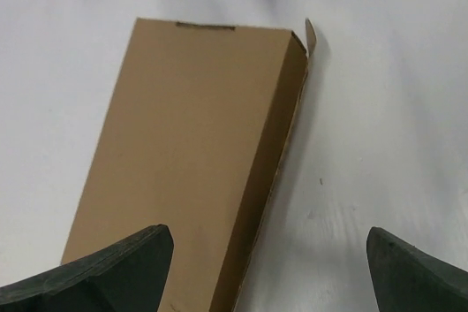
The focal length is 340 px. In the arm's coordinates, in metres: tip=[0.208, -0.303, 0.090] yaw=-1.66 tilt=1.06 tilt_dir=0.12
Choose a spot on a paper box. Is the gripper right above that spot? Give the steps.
Paper box: pixel (191, 156)
Spot straight below the gripper: (312, 234)
Offset right in the image ≈ -0.072 m
Offset up in the image ≈ 0.049 m
Image right, in the arm's axes = (cos(yaw), sin(yaw)) = (cos(-1.66), sin(-1.66)) = (-0.089, -0.996)
Image up, in the arm's axes = (-sin(yaw), cos(yaw)) = (0.996, -0.089)
Move = offset right * image right + offset up * image up = -0.072 * (-0.089, -0.996) + 0.049 * (0.996, -0.089) = (0.055, 0.067) m
Goal = tip + move = (0.208, -0.303) + (0.055, 0.067) = (0.263, -0.236) m
Distance to move = sqrt(0.055^2 + 0.067^2) = 0.087 m
Lined up (within 0.02 m)? 0.087 >= 0.02, so no
